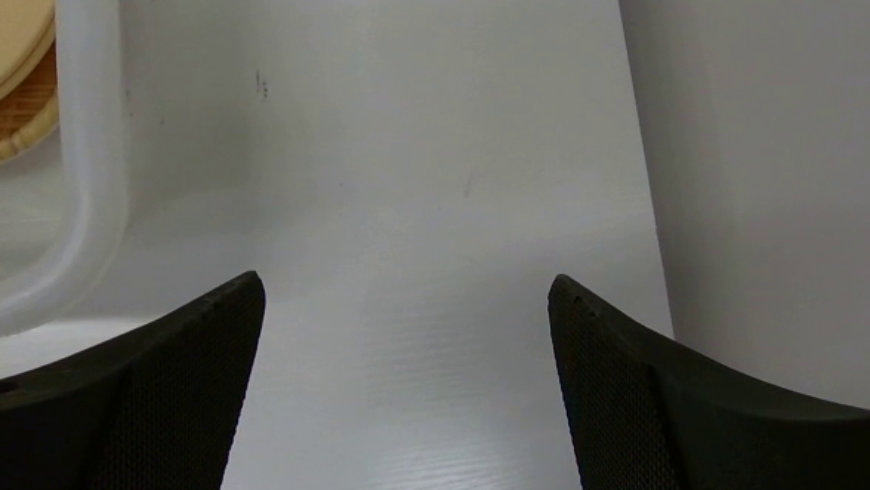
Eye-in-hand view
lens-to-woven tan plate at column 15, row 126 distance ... 10.9 inches
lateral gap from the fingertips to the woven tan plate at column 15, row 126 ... Left by 7.7 inches
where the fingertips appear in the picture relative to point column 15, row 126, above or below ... Below
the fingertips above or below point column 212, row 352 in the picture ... Above
